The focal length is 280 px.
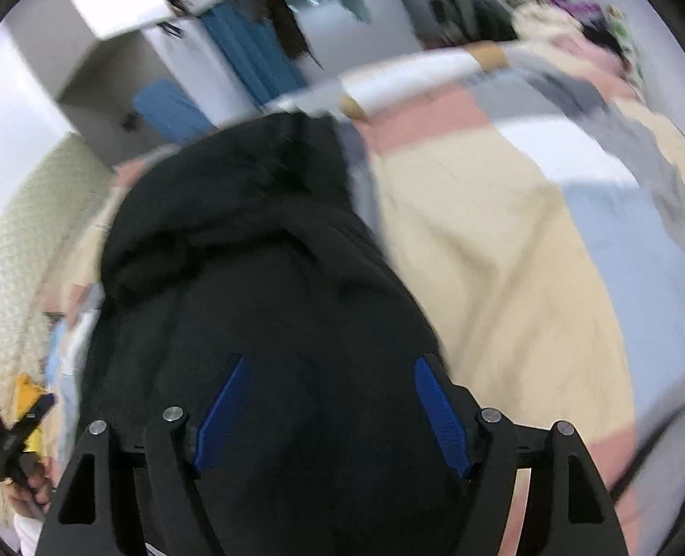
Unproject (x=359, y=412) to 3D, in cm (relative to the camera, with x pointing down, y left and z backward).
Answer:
(8.5, -1.1, -16.4)

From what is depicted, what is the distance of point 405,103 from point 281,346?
464 mm

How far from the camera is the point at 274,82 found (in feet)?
5.674

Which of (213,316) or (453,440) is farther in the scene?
(213,316)

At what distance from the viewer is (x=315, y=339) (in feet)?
0.696

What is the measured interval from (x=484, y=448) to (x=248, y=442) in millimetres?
170

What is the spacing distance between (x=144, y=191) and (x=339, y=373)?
0.322m

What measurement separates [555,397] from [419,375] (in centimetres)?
14.4

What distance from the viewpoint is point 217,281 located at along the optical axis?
11.27 inches

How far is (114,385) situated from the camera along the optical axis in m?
0.273

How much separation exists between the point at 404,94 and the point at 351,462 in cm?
53.4

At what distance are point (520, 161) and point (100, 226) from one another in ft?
3.795

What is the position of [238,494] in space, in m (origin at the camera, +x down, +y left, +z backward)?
(0.152, 0.072, -0.144)

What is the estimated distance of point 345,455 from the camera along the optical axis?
152 mm

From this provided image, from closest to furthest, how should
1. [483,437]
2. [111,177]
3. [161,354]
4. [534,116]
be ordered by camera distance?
1. [483,437]
2. [161,354]
3. [534,116]
4. [111,177]

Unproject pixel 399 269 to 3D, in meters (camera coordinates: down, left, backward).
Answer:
(-0.008, -0.054, -0.264)

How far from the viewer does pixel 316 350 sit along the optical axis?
0.678 feet

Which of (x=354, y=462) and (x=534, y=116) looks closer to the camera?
(x=354, y=462)

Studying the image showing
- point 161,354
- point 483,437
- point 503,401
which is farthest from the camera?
point 161,354

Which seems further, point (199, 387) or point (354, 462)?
point (199, 387)

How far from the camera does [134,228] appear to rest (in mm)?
269

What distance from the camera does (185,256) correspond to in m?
0.296

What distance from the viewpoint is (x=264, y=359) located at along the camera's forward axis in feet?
0.694
